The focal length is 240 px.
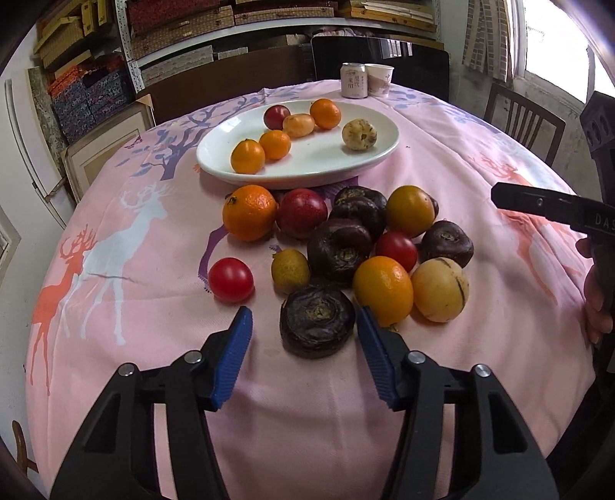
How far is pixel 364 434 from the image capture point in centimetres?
9.2

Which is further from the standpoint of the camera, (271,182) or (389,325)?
(271,182)

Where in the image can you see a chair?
(523,119)

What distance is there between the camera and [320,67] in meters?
0.939

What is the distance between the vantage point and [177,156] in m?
0.335

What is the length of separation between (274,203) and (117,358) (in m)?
0.173

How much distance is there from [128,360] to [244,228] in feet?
0.437

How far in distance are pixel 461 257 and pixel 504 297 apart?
5.1cm

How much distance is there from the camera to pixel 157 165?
1.075ft

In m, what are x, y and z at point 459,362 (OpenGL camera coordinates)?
(0.093, -0.065, -0.108)

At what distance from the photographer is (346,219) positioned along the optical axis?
0.147m

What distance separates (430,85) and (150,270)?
1718 mm

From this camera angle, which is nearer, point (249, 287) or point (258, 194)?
point (249, 287)

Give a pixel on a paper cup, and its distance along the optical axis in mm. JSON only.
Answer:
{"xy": [379, 79], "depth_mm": 432}

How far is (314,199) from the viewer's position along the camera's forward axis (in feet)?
0.561

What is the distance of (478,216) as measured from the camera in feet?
0.605

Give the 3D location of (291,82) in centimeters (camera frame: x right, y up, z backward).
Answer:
(-6.5, 90.8, -102.2)

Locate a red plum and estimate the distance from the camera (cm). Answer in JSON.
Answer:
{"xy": [277, 116], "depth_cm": 30.3}

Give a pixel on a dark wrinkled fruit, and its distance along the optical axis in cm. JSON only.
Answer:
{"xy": [316, 321], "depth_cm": 12.2}

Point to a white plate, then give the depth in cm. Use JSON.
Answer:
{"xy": [319, 164], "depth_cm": 25.0}

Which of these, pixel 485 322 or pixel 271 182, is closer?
pixel 485 322

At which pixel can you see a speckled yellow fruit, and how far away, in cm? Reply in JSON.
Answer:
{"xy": [358, 134], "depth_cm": 23.7}

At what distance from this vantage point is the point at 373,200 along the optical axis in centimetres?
18.2
